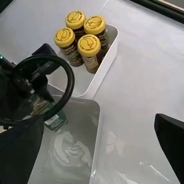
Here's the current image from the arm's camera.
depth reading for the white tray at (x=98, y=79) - 398 millimetres.
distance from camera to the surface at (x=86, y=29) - 374 millimetres.
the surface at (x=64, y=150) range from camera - 408 millimetres.
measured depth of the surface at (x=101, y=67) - 379 millimetres.
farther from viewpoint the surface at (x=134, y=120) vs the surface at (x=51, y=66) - The surface at (x=134, y=120).
